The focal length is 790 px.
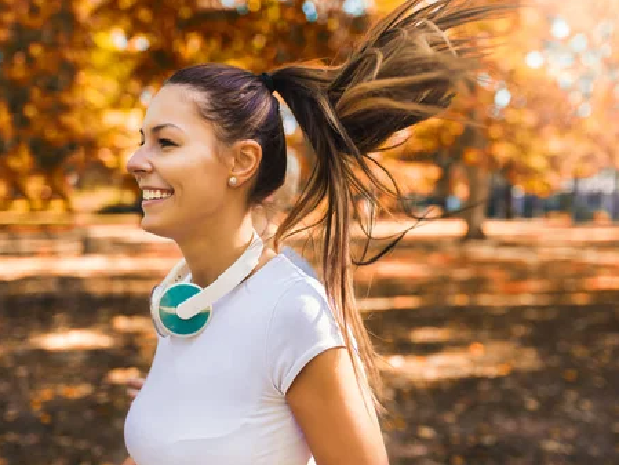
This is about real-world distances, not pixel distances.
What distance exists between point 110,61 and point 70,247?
11685 millimetres

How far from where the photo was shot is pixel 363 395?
1563mm

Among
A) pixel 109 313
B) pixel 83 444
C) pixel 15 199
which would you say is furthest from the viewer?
pixel 15 199

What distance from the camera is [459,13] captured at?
1.75 m

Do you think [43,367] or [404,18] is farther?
[43,367]

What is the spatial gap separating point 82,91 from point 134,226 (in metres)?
26.9

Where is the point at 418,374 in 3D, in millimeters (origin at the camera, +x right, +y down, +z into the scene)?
(1095, 1429, 7918)

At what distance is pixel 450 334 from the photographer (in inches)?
399

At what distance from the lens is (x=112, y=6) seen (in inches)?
397

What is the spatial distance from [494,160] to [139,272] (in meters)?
9.87

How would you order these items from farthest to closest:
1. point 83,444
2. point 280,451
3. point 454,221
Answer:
point 454,221 > point 83,444 > point 280,451

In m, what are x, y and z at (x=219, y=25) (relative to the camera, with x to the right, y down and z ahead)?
(-1.08, -2.48, 9.46)

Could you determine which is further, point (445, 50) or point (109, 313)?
point (109, 313)

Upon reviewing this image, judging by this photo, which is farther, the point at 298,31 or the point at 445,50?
the point at 298,31

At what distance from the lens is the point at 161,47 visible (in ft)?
32.4

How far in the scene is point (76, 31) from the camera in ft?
37.9

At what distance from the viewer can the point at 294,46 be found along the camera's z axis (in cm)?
935

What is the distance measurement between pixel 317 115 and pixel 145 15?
8.75 metres

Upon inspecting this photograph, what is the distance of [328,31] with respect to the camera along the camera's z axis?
9.33 meters

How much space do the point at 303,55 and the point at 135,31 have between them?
243 centimetres

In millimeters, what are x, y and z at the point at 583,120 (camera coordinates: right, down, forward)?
(5359, -2180, 15555)

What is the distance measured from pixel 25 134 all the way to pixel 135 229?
26.0 m

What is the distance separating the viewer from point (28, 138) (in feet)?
42.5
